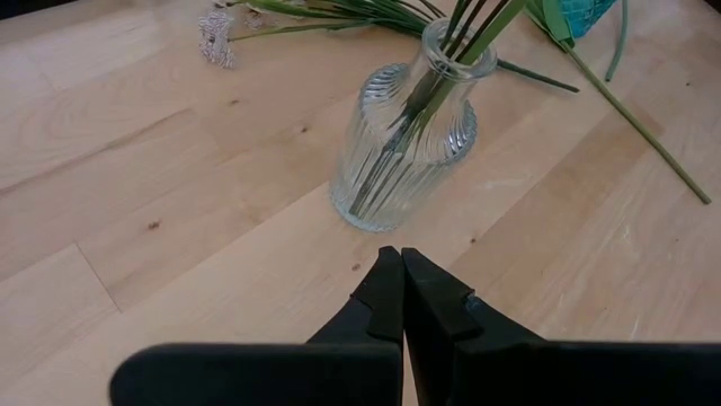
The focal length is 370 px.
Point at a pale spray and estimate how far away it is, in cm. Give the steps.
Pixel: (214, 33)
Edge pixels: (201, 36), (228, 35)
Size in the image = √((228 − 201)² + (36 − 35)²) = 27 px
Real size ≈ 2.0 cm
Depth = focal length × real size / size in the image = 370 × 2.0 / 27 = 27.4 cm
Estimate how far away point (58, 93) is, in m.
0.227
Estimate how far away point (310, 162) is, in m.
0.252
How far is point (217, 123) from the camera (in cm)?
24.6
